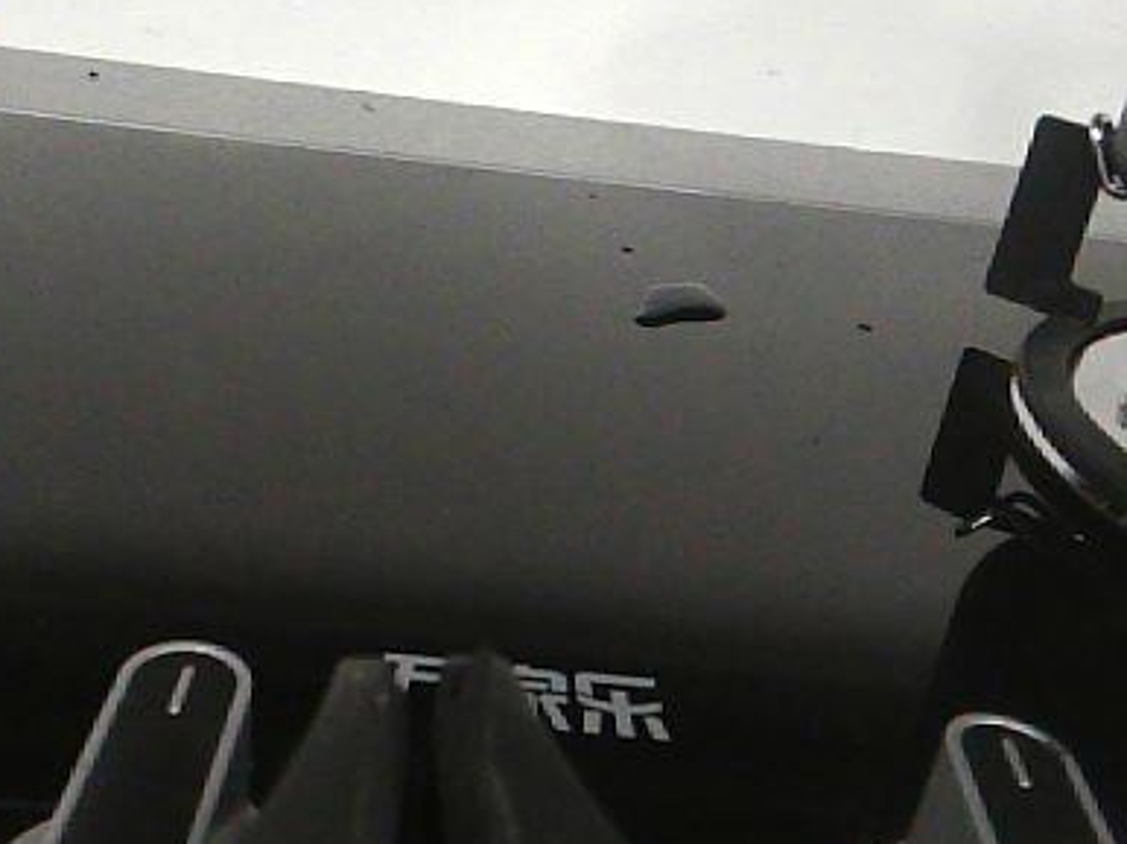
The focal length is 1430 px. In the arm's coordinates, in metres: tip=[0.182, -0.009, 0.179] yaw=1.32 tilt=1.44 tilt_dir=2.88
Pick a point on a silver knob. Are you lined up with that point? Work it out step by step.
Silver knob: at (141, 807)
Where the gripper would land if it went straight down: below the image
Gap right in the image: about -0.025 m
Gap up in the image: about 0.022 m
Image right, in the arm's axes = (cos(yaw), sin(yaw)) = (cos(1.32), sin(1.32)) = (0.248, 0.969)
Image up, in the arm's axes = (-sin(yaw), cos(yaw)) = (-0.969, 0.248)
Move = gap right * image right + gap up * image up = -0.025 * (0.248, 0.969) + 0.022 * (-0.969, 0.248) = (-0.028, -0.019) m
New position = tip + move = (0.182, -0.009) + (-0.028, -0.019) = (0.154, -0.028) m
Length of the move = sqrt((-0.028)^2 + (-0.019)^2) = 0.034 m
Lined up (within 0.02 m)? 0.034 >= 0.02, so no
